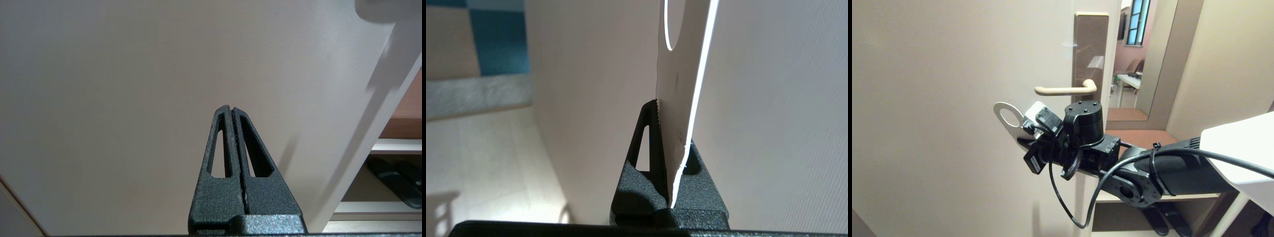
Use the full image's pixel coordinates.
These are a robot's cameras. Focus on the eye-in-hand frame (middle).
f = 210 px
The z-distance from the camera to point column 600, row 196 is 49.7 cm.
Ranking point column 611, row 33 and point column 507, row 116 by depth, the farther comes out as point column 507, row 116.
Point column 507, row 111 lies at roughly 109.6 cm from the camera.
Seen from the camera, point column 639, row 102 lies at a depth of 27.1 cm.
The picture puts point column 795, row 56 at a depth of 12.4 cm.
